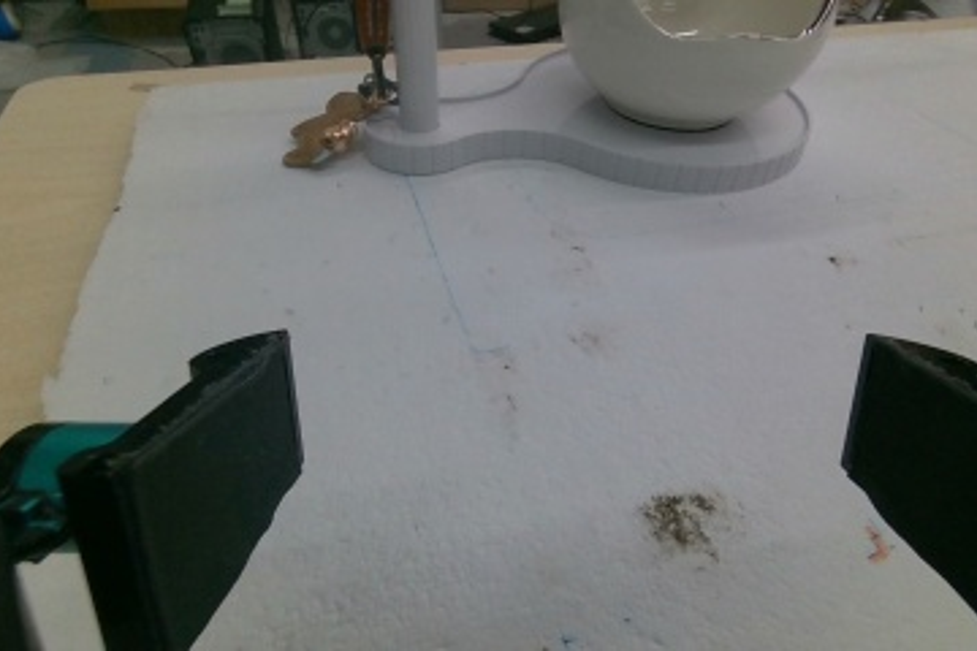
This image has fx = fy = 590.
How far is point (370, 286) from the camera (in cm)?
23.0
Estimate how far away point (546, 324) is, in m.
0.22
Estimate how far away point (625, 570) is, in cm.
15.5
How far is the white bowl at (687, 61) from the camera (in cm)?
27.7
